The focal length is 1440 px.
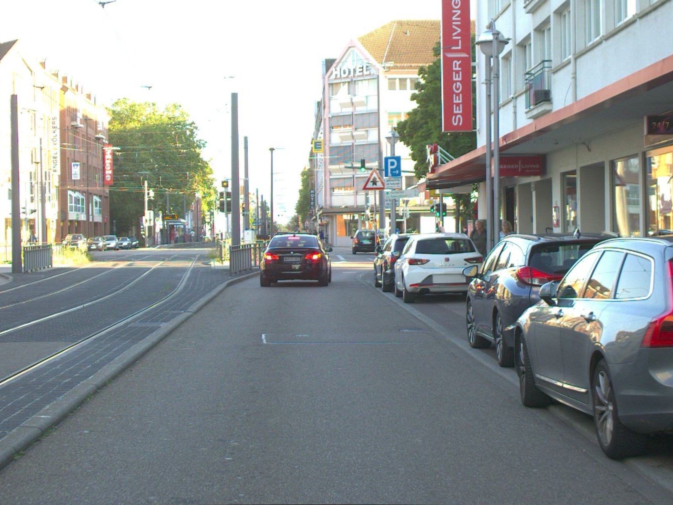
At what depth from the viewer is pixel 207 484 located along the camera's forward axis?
29.0ft

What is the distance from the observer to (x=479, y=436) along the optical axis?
11042mm

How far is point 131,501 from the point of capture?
8.30 meters

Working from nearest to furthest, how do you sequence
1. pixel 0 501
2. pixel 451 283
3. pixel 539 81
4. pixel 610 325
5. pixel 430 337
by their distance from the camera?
pixel 0 501 < pixel 610 325 < pixel 430 337 < pixel 451 283 < pixel 539 81

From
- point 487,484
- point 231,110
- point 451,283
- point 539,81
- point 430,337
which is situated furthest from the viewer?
point 231,110

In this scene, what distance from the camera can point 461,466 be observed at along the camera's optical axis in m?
9.61

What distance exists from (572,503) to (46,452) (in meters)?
3.76

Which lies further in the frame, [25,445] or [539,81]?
[539,81]

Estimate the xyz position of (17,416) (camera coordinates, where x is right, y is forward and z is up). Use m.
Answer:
(-2.54, 11.45, -1.30)

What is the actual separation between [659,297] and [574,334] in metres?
1.75

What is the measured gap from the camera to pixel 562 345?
11.1 m

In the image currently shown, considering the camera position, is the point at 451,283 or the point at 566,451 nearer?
the point at 566,451

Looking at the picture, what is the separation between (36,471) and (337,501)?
2153 mm

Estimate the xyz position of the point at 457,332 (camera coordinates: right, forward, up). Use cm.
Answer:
(182, 2164, -119)

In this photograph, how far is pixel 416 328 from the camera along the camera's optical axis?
23.3 meters

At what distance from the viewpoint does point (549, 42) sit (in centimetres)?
3862

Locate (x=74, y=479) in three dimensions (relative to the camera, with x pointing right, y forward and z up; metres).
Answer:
(-1.64, 9.01, -1.41)

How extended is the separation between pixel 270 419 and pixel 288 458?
1897mm

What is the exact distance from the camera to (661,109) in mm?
23367

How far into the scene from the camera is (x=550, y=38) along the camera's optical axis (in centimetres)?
3861

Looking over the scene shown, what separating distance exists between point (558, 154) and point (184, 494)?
28648mm

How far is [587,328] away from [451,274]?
1921cm
